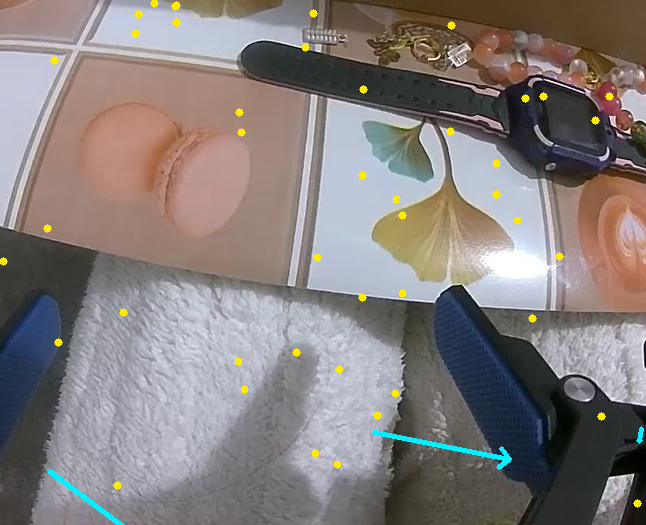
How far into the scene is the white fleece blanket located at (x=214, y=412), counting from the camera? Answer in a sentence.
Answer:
Looking through the camera, the white fleece blanket located at (x=214, y=412) is about 144 mm away.
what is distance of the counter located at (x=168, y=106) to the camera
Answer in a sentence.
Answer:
The camera depth at the counter located at (x=168, y=106) is 165 mm.
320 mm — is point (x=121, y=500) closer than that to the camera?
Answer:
yes
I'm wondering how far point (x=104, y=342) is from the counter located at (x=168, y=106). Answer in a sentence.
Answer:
Measured in 3D, the distance from the counter located at (x=168, y=106) to point (x=104, y=342) is 91 mm.
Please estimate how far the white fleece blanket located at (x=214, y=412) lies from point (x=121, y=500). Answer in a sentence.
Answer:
The 3D distance between the white fleece blanket located at (x=214, y=412) and point (x=121, y=500) comes to 44 mm.
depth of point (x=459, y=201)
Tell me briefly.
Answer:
Point (x=459, y=201) has a depth from the camera of 175 mm.
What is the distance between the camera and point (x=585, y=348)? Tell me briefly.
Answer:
Along the camera's viewing axis, point (x=585, y=348) is 168 mm out.
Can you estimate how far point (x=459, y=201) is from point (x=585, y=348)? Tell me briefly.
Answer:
The distance from point (x=585, y=348) to point (x=459, y=201) is 81 mm.
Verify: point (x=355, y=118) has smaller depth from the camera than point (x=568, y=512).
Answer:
no
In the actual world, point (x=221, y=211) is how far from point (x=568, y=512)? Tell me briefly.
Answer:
The straight-line distance between point (x=221, y=211) and point (x=568, y=512) is 136 mm.
